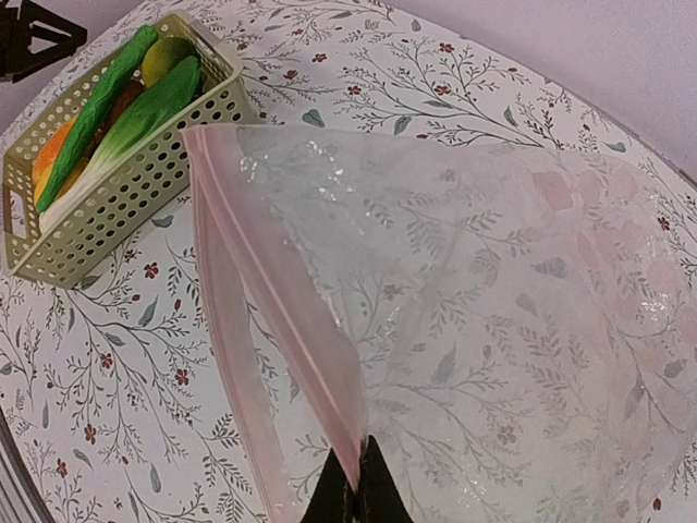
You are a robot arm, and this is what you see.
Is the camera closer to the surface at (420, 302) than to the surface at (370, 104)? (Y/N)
Y
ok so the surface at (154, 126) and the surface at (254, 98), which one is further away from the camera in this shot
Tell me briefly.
I think the surface at (254, 98).
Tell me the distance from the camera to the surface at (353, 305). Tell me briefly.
Maybe 0.277 meters.
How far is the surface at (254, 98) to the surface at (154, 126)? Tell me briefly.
About 0.122 meters apart.
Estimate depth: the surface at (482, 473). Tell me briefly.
It's about 0.221 meters away.
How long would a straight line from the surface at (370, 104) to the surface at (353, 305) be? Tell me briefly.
It's about 0.202 meters.
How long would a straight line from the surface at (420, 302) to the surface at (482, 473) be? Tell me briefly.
That's roughly 0.136 meters.
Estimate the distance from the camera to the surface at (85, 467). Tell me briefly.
Estimated at 0.247 meters.
